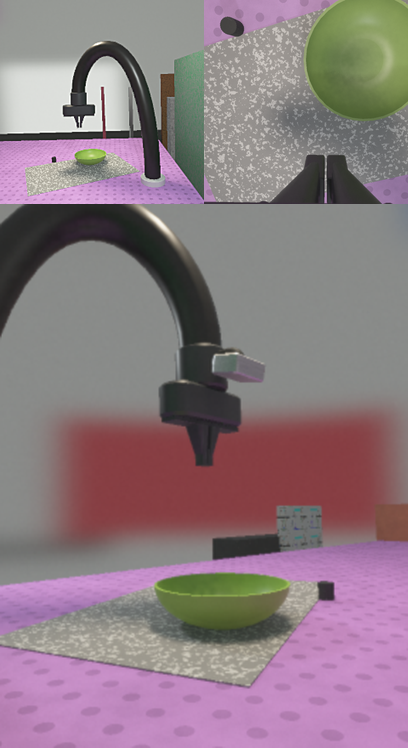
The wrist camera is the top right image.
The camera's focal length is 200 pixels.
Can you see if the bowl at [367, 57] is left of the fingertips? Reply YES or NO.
NO
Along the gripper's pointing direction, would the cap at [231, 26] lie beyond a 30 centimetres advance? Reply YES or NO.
NO
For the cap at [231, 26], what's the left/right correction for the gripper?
12 centimetres left
